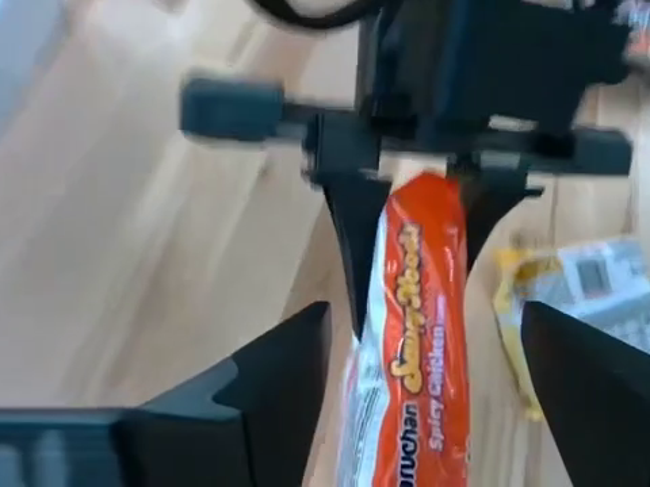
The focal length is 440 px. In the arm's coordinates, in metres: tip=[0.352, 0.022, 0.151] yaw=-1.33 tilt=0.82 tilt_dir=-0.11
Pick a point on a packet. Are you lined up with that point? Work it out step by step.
Packet: at (410, 337)
Spot straight below the gripper: (389, 347)
Gap right in the picture: about 0.006 m
Gap up in the picture: about 0.003 m
Picture right, in the arm's axes = (cos(yaw), sin(yaw)) = (cos(-1.33), sin(-1.33)) = (0.238, -0.971)
Picture up, in the arm's axes = (-sin(yaw), cos(yaw)) = (0.971, 0.238)
Move = gap right * picture right + gap up * picture up = 0.006 * (0.238, -0.971) + 0.003 * (0.971, 0.238) = (0.004, -0.005) m
New position = tip + move = (0.352, 0.022) + (0.004, -0.005) = (0.356, 0.017) m
Distance to move = sqrt(0.004^2 + (-0.005)^2) = 0.006 m
Lined up (within 0.02 m)? 0.006 < 0.02, so yes
